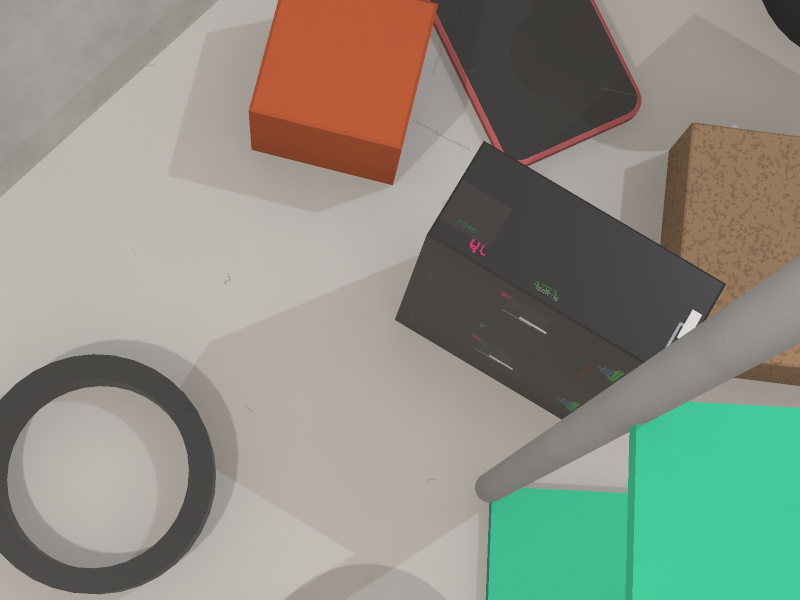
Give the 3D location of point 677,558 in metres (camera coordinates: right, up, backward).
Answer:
(0.067, -0.062, -0.422)

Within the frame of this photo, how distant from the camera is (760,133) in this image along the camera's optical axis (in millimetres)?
723

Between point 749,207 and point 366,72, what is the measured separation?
16.6 cm

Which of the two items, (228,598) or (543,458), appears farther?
(228,598)

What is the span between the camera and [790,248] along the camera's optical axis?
2.346 ft

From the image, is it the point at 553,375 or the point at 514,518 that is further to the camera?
the point at 514,518

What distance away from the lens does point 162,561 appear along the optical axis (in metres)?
0.700

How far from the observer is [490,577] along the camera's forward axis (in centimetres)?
72.2

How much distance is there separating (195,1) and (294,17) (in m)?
0.950

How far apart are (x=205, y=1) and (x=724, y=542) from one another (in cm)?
127.6

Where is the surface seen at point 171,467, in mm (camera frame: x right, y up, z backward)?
(-95, -70, -730)

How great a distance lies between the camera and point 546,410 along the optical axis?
29.28 inches

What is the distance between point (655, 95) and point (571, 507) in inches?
7.33

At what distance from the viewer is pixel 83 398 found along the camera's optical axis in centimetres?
73.3

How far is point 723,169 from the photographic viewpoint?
2.360ft

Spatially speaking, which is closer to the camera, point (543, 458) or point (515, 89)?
point (543, 458)

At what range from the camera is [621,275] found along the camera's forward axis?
57.9cm
